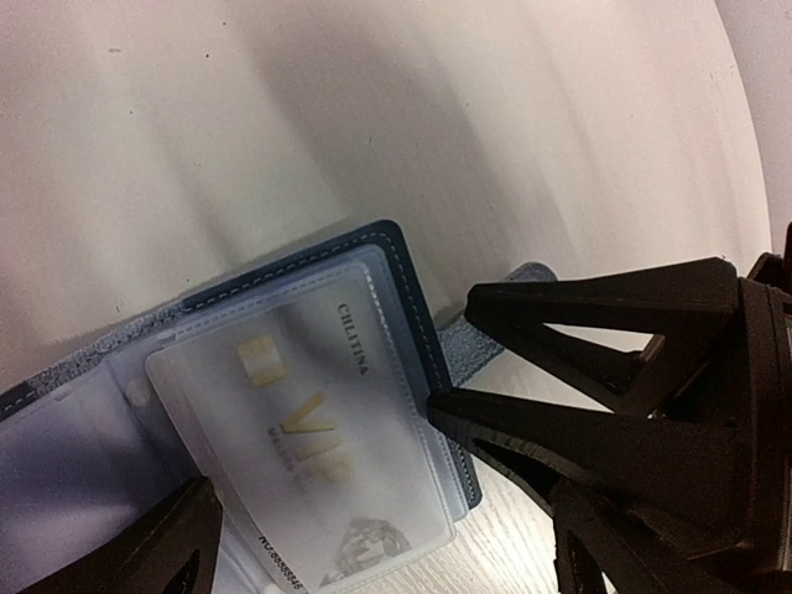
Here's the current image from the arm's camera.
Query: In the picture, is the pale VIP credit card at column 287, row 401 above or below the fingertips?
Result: Above.
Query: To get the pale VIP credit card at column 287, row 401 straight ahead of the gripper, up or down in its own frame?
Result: Up.
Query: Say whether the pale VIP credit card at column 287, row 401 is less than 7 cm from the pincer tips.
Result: Yes.
